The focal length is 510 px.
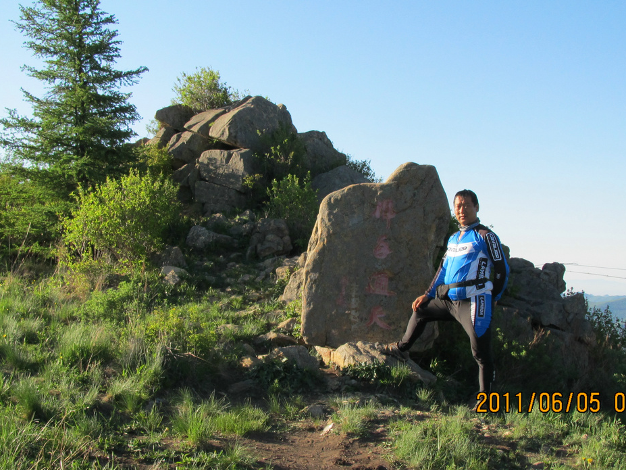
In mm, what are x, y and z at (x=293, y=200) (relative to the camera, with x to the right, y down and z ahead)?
(-467, -824, 12125)

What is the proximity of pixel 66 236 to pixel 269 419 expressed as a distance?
7026 millimetres

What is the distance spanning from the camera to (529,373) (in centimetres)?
633

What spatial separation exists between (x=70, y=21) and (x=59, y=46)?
25.6 inches

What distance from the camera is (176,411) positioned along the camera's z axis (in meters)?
4.53

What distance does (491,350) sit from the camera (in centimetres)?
483

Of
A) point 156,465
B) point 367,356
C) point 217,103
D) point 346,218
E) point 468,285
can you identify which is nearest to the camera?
point 156,465

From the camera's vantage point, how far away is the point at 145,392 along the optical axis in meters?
4.75

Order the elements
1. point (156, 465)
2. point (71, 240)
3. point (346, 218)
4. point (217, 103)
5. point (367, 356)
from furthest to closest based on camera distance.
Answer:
point (217, 103)
point (71, 240)
point (346, 218)
point (367, 356)
point (156, 465)

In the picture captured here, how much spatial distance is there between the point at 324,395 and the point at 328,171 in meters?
11.3

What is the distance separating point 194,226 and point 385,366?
7.58m

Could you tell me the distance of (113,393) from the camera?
4.67 metres

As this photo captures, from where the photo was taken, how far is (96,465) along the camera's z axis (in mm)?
3546

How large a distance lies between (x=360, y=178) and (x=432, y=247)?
9033 mm

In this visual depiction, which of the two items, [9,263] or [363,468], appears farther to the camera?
[9,263]

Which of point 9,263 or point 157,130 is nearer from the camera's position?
point 9,263

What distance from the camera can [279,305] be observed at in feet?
27.8

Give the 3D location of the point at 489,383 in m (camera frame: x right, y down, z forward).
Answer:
(1.71, 1.43, 4.88)

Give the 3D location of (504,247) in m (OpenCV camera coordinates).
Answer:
(3.64, 0.23, 9.61)

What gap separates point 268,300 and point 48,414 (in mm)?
4909

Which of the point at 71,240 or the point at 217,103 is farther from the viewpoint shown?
the point at 217,103

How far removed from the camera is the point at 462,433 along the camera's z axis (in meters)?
4.27

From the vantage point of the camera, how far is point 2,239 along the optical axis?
1091 centimetres
